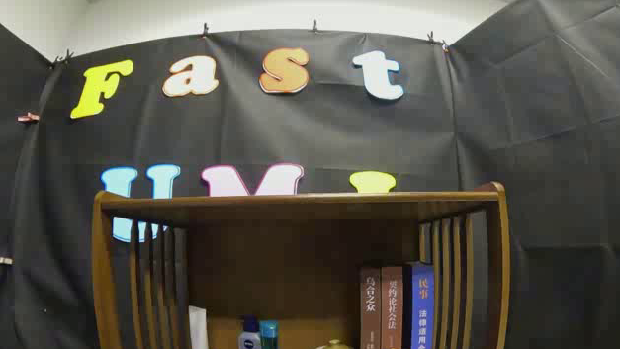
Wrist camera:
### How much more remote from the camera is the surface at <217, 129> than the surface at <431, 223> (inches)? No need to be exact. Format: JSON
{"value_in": 22}

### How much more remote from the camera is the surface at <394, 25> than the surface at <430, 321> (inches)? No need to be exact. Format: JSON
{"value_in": 43}

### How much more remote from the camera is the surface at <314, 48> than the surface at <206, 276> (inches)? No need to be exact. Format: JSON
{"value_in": 28}

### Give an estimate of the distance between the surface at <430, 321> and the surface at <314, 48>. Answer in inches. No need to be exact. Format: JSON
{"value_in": 53}

